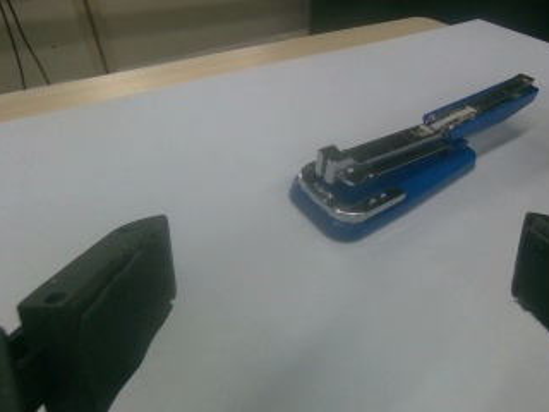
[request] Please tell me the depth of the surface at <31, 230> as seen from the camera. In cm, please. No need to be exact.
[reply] The depth of the surface at <31, 230> is 21cm.
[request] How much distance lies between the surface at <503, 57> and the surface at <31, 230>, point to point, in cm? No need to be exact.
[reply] The 3D distance between the surface at <503, 57> and the surface at <31, 230> comes to 48cm.
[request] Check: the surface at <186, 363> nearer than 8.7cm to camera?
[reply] No
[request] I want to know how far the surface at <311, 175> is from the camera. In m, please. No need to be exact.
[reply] The surface at <311, 175> has a depth from the camera of 0.22m.
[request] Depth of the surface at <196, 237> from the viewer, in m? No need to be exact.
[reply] The surface at <196, 237> appears at a camera distance of 0.20m.
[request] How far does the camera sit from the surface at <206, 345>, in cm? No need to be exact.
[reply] The estimated depth of the surface at <206, 345> from the camera is 16cm.
